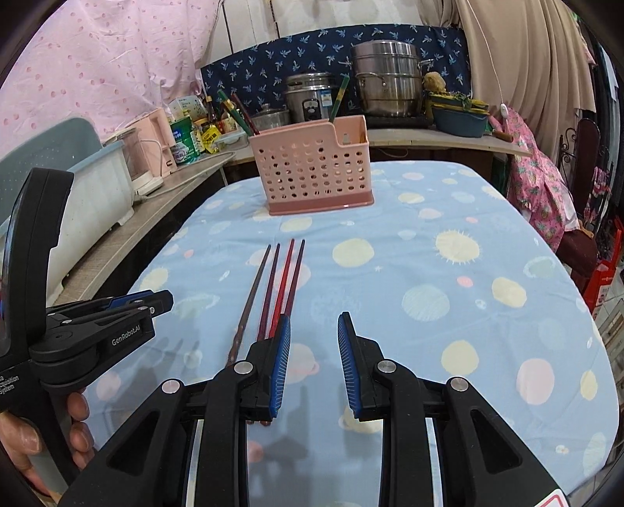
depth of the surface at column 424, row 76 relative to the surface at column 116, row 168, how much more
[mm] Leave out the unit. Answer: 386
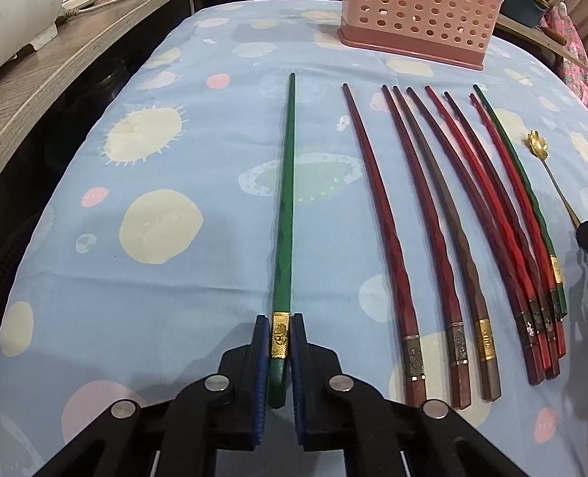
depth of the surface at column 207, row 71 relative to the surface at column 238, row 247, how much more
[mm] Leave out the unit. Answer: 97
